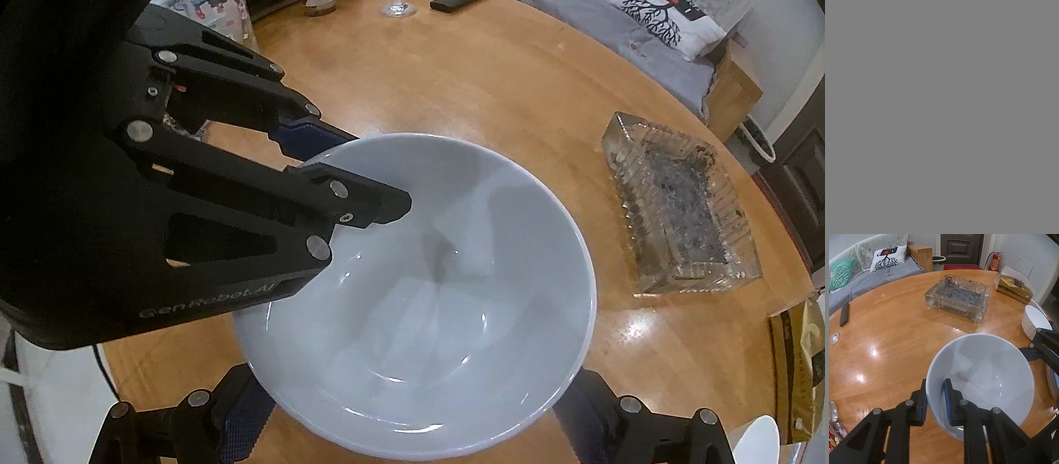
The sofa at pixel 869,278 and the large white bowl at pixel 986,375 differ in depth, and the closer of them is the large white bowl.
Along the camera's viewing axis, the round wooden table at pixel 887,347 is 8.4 inches out.
Seen from the camera, the gold tissue box at pixel 1013,285 lies at a depth of 11.6 inches.
From the large white bowl at pixel 986,375 to pixel 993,307 it is 9.5 inches.
